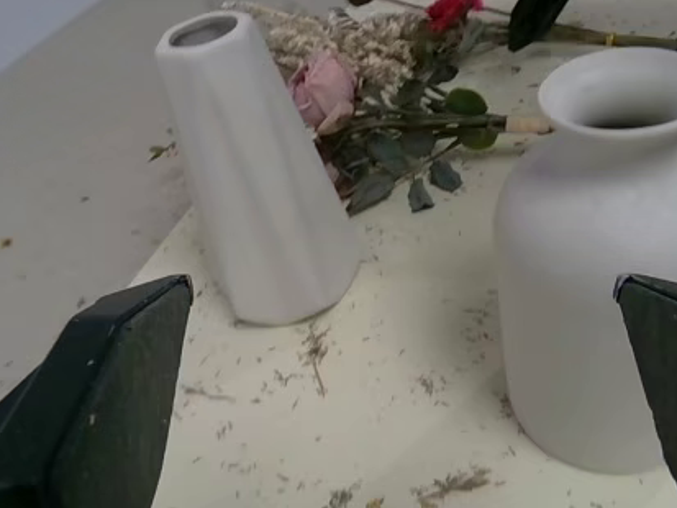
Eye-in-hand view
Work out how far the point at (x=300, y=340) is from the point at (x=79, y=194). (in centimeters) Close to 23.6 centimeters.
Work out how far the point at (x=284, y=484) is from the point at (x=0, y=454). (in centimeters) Close to 18.7 centimeters.
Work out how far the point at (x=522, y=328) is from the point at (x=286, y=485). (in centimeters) Close to 10.6 centimeters.
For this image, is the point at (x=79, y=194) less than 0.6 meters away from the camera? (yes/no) Yes.
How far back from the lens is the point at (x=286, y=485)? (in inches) It's roughly 9.3 inches from the lens.
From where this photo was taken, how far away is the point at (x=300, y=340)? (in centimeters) 28.9 centimeters, roughly.
